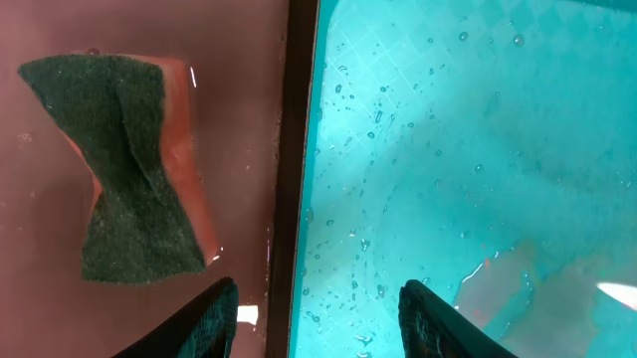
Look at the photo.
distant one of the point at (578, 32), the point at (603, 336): the point at (603, 336)
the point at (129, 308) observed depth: 16.3 centimetres
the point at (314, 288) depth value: 17.9 centimetres
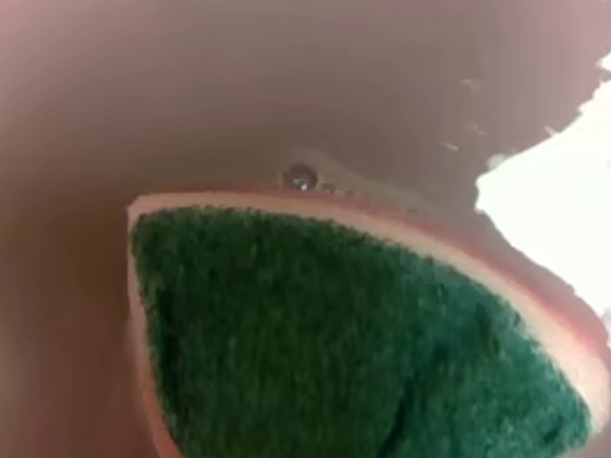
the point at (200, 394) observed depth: 8.9 centimetres
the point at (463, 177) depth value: 9.1 centimetres
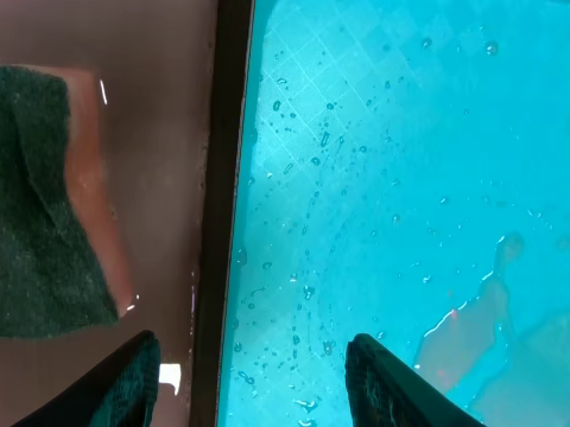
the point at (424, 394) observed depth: 6.6 centimetres
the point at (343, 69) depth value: 16.1 centimetres
